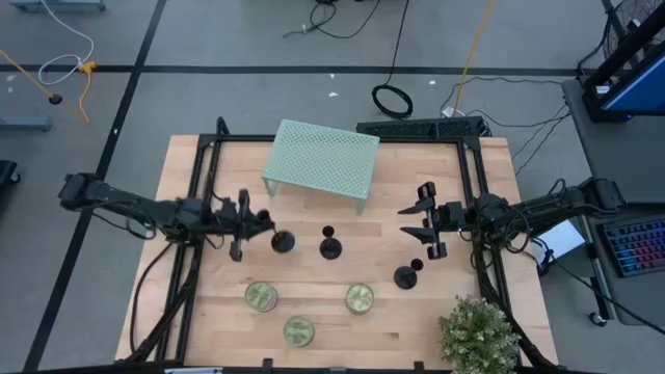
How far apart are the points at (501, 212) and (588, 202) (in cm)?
21.4
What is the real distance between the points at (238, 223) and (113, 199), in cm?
29.3
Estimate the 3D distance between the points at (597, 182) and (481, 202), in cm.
27.2
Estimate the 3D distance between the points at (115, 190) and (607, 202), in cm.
112.0
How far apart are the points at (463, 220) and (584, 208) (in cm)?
27.2
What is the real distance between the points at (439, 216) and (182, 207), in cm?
58.7
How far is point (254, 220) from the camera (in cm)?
82.9
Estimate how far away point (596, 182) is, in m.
0.74
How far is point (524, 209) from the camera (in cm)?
77.6
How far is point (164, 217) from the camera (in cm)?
79.6
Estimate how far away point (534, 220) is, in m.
0.84
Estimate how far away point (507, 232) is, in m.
0.88
